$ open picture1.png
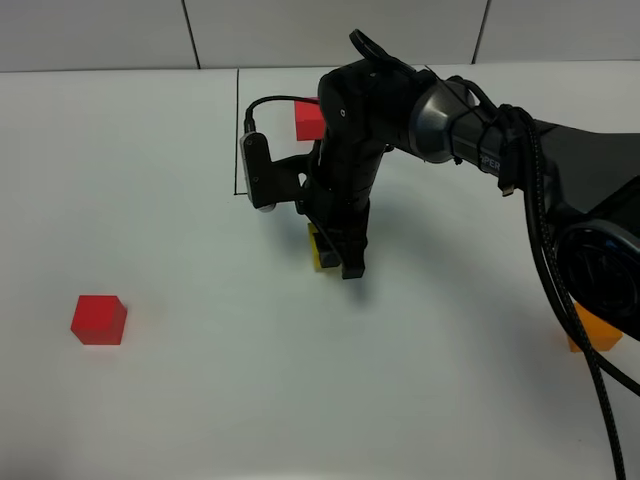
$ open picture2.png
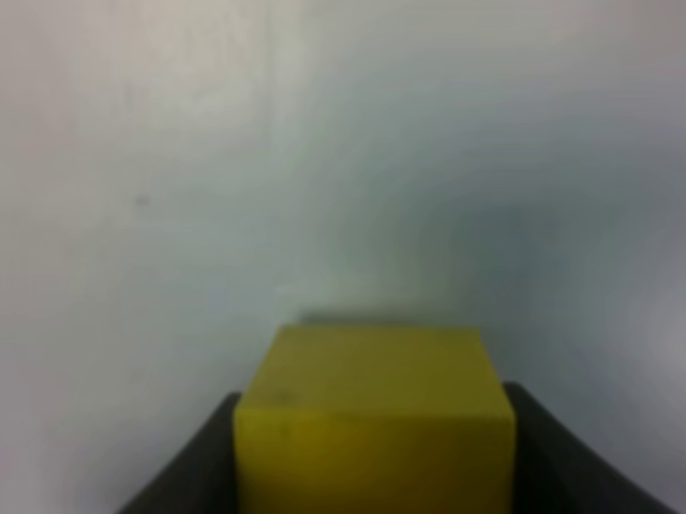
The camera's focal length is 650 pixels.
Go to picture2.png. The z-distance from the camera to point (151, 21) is 13.3 cm.
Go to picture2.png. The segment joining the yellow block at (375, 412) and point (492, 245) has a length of 6.4 cm.
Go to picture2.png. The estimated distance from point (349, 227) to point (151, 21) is 5.8 cm.
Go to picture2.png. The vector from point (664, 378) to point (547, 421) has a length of 5.9 cm.
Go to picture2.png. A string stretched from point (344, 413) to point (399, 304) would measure 5.5 cm.
